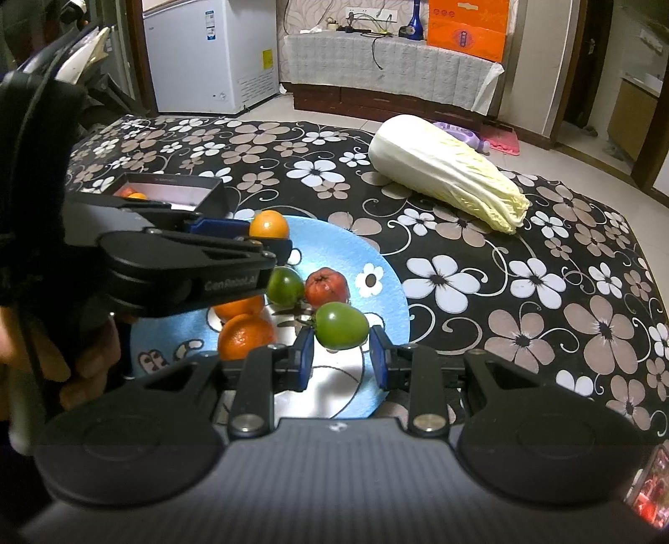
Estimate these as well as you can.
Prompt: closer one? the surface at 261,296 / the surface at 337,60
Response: surface at 261,296

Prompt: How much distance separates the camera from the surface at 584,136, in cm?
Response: 199

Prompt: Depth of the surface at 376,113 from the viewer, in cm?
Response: 167

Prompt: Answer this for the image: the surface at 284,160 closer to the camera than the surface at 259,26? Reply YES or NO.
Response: YES

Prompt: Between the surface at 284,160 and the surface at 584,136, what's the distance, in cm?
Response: 293

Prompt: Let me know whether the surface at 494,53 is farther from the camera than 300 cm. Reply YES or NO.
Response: NO

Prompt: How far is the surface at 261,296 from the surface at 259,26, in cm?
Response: 210

